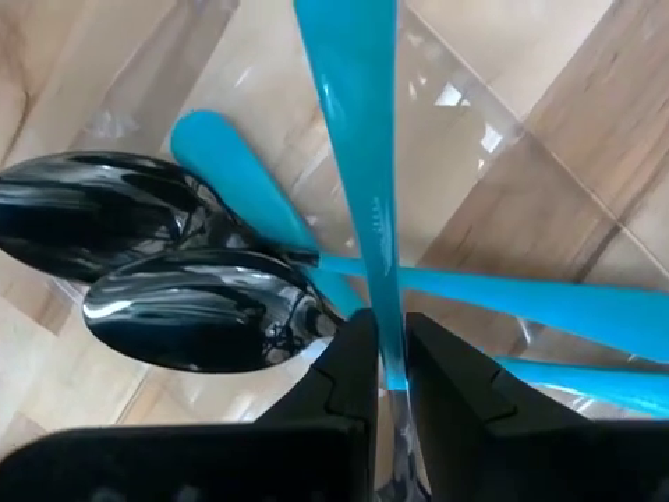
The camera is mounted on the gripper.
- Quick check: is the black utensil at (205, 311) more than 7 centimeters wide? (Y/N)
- N
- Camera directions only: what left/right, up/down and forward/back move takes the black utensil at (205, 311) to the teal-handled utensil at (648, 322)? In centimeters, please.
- right: 12.6 centimeters, down: 0.3 centimeters, forward: 0.1 centimeters
